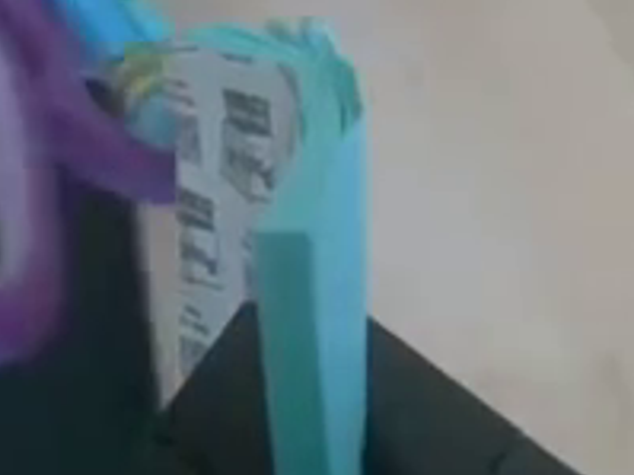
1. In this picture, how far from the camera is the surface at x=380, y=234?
28.1 cm.
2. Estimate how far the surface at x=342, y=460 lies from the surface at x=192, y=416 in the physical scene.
1.1 cm.
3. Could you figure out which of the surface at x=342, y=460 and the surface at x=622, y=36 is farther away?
The surface at x=622, y=36.
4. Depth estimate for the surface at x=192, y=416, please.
7.7 cm.
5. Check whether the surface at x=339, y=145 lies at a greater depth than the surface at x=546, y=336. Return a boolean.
False
